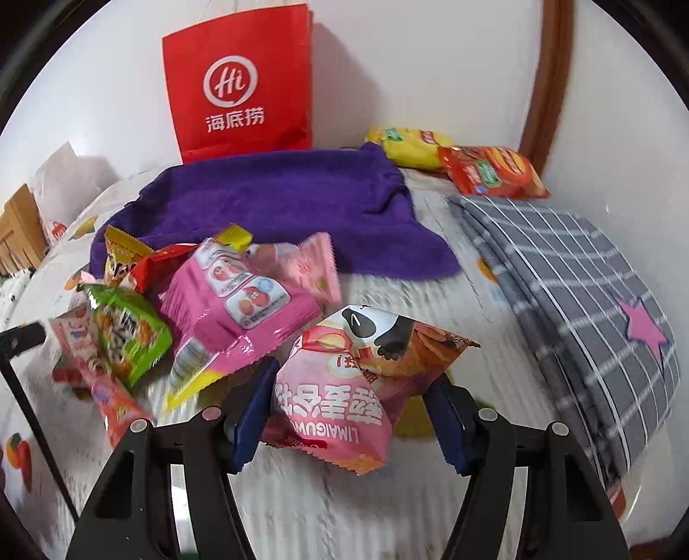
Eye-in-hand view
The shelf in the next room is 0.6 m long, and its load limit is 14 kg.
What's the camera depth reading for the table seen at 430,495?
Roughly 4.2 inches from the viewpoint.

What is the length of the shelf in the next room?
The shelf in the next room is 0.6 m long.

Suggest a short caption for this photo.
Gripper reaching for a snack packet

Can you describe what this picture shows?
A black gripper is around a pink snack packet on a pale tabletop, with other colourful packets, a folded purple cloth, a grey checked cloth and a red paper bag nearby.

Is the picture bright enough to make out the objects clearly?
Yes, the scene is brightly lit and the main objects are easy to see.

The spot at pixel 524,123 — depth?
Close to 16.2 inches.

